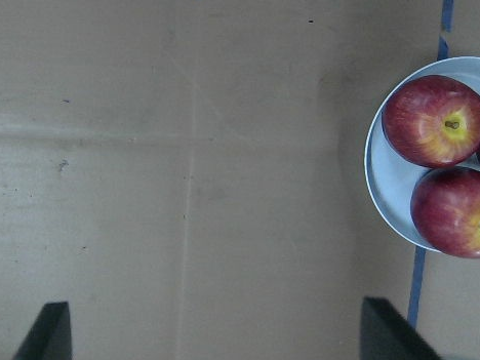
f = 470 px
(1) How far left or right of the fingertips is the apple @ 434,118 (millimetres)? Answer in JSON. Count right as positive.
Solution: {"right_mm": 196}
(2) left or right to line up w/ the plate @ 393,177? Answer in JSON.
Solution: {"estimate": "right"}
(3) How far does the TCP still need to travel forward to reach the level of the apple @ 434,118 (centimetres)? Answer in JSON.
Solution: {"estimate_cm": 23.0}
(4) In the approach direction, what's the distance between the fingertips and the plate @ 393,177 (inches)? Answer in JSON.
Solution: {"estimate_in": 11.7}
